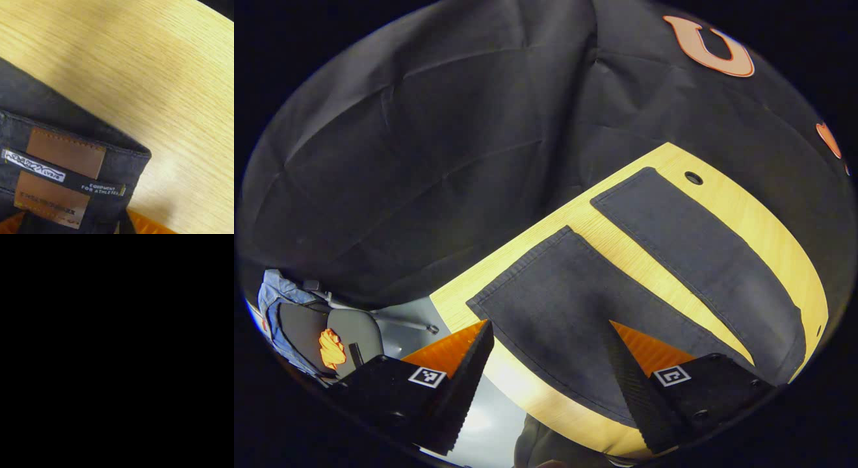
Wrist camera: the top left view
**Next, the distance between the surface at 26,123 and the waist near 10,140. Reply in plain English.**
The straight-line distance between the surface at 26,123 and the waist near 10,140 is 0.015 m.

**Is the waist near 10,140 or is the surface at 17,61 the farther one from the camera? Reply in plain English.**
Seen from the camera, of the waist near 10,140 and the surface at 17,61 the further one is the surface at 17,61.

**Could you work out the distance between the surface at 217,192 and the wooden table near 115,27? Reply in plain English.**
Taking depth into account, the surface at 217,192 and the wooden table near 115,27 are 0.156 m apart.

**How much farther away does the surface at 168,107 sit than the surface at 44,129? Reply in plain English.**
Depth-wise, the surface at 168,107 exceeds the surface at 44,129 by 0.032 m.

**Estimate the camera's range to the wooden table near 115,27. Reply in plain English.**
The wooden table near 115,27 is at a depth of 0.171 m.

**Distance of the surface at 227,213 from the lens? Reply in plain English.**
The distance between the lens and the surface at 227,213 is 0.153 m.

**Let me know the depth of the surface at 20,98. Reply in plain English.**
From where the picture was taken, the surface at 20,98 is about 0.145 m away.

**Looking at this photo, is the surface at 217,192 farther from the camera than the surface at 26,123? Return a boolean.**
True

